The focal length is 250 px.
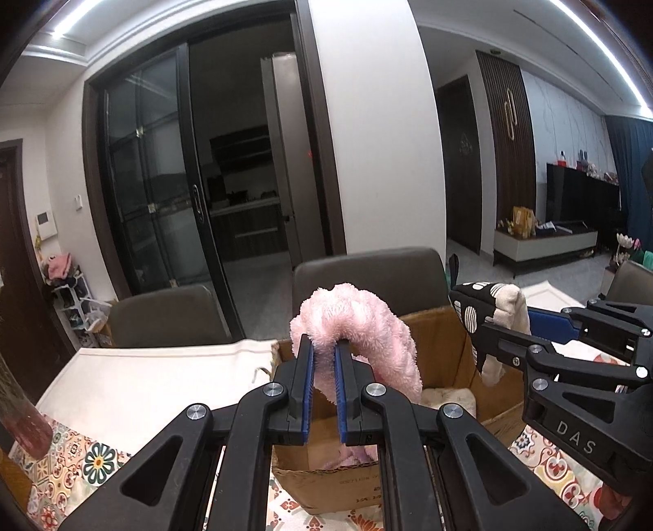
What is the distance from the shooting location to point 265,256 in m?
3.233

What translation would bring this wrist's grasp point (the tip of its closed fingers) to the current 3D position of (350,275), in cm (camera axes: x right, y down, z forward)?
(6.0, -4.0, 42.9)

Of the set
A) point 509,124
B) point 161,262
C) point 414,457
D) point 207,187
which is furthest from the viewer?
point 207,187

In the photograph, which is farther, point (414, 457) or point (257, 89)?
point (257, 89)

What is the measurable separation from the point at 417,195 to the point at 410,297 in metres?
0.848

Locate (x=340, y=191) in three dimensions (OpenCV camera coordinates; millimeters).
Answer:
(81, -420, 1171)

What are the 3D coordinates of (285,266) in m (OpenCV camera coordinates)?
(-0.434, -0.125, 2.856)

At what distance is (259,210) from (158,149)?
1.965 m

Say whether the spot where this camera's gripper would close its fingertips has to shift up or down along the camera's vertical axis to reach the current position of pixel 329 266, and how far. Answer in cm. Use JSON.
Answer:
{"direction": "up", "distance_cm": 6.0}

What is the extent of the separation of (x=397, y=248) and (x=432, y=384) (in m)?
0.357

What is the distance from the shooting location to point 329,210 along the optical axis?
1.207 meters

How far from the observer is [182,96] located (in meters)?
0.951

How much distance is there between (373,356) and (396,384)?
23 mm

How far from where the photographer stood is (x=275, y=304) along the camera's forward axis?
2.079m

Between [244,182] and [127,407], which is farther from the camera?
[244,182]

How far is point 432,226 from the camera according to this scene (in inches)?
49.75

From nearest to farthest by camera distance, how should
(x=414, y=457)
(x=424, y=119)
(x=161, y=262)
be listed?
(x=414, y=457) → (x=424, y=119) → (x=161, y=262)

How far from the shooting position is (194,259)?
54.17 inches

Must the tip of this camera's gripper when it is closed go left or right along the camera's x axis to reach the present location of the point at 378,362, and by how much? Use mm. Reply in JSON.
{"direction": "right", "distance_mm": 27}

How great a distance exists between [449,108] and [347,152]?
2.377 m

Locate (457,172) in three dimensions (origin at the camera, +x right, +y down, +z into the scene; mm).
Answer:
(1661, -1310, 2599)

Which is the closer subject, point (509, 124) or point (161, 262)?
point (161, 262)

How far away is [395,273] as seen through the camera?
1.824ft

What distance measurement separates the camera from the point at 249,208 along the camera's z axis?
298.7 centimetres

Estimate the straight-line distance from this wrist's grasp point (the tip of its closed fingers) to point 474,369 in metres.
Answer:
0.237

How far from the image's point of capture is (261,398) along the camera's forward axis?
2.87 inches

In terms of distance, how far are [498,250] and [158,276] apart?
9.571 ft
